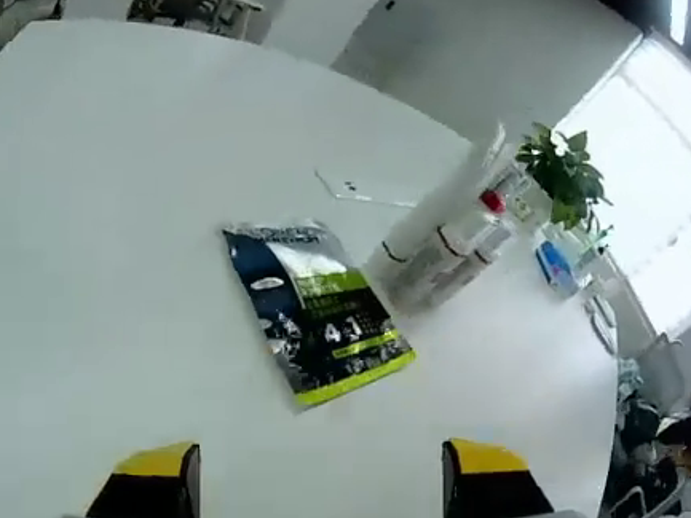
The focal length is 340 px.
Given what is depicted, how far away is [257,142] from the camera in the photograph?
0.377 metres

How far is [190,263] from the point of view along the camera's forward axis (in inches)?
8.66

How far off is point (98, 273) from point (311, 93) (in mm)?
578

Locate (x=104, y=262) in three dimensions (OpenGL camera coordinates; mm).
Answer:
(-156, 2, -179)

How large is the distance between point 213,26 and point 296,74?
2532 mm

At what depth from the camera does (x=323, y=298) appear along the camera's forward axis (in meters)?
0.259

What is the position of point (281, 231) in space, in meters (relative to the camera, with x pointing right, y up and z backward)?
(-0.055, 0.024, -0.289)

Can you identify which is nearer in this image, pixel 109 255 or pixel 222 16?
pixel 109 255

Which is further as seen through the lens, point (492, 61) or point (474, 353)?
point (492, 61)

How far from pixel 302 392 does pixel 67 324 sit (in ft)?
0.494

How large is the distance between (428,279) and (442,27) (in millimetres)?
3007

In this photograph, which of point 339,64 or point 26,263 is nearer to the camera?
point 26,263

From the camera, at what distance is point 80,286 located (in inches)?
6.27

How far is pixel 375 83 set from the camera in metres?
2.870

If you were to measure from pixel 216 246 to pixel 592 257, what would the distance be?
1.314 metres

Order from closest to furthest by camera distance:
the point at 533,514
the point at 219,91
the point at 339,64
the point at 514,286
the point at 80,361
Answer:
the point at 533,514 < the point at 80,361 < the point at 219,91 < the point at 514,286 < the point at 339,64

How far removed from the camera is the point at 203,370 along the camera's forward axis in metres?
0.176

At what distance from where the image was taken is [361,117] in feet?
2.260

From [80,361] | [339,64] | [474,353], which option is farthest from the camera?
[339,64]

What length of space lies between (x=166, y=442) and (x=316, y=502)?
0.093m

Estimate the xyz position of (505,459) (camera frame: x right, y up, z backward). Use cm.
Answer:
(5.0, -5.8, -8.0)

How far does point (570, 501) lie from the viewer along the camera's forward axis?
10.90 inches

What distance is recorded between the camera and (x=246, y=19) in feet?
5.735
